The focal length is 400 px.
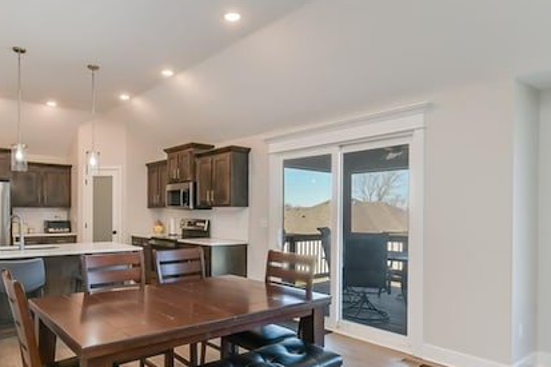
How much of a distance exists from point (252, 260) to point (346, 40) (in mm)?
3062

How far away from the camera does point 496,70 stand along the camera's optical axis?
3454 mm

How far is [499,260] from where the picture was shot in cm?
344

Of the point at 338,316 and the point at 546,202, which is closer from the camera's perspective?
the point at 546,202

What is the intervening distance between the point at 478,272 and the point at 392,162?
1290 millimetres

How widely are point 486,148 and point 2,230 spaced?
21.0 feet

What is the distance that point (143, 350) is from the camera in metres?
1.68

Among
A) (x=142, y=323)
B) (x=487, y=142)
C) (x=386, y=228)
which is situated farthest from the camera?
(x=386, y=228)

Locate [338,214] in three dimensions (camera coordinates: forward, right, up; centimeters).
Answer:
(459, 68, -36)

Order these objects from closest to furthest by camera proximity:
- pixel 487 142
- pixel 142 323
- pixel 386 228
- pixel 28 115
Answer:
pixel 142 323 → pixel 487 142 → pixel 386 228 → pixel 28 115

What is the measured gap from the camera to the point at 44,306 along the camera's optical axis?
2047 millimetres

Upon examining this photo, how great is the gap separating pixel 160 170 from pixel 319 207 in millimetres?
3324

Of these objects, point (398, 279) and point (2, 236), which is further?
point (2, 236)

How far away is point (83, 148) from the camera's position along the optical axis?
7.29 meters

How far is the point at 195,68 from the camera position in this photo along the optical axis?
497 cm

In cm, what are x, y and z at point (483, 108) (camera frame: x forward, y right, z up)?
(358, 167, 59)

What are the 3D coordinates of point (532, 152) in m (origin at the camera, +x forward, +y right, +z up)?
(3.73, 2.14, 0.24)

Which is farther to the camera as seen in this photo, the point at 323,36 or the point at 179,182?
the point at 179,182

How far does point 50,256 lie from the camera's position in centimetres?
406

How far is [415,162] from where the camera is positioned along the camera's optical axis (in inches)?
156

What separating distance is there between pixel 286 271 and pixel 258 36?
8.08 feet

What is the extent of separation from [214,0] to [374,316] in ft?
11.6

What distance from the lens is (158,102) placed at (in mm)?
6027
